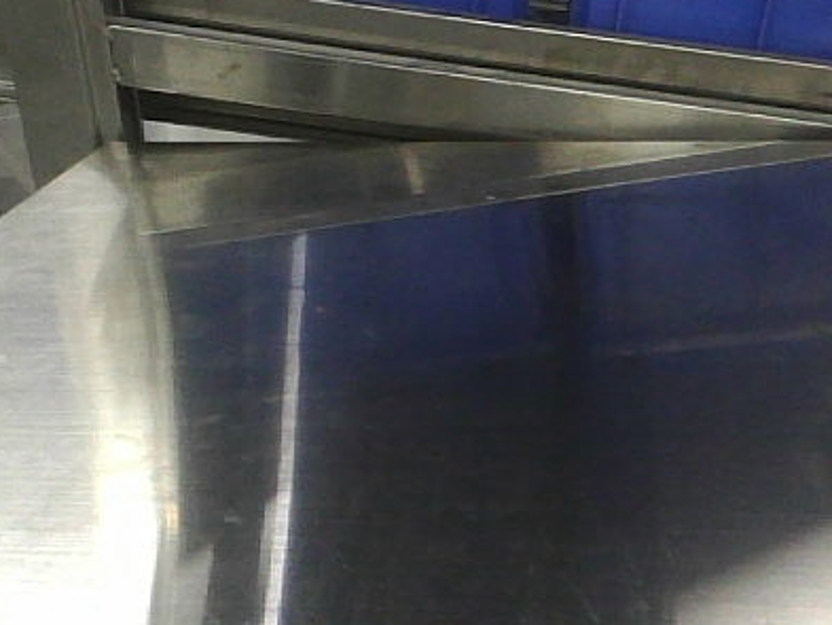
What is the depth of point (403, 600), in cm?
28.0
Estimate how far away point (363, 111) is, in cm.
68.6
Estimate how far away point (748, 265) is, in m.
0.795
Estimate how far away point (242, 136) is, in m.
0.757
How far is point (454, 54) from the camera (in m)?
0.719
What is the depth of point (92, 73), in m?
0.683
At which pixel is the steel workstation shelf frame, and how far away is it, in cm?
(64, 32), 67.4 cm
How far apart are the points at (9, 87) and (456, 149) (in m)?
0.344
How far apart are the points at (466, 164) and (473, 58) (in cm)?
7.9
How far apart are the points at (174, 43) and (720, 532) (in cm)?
52.8
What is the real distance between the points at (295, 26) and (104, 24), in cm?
12.3
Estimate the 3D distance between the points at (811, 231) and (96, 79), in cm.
51.5
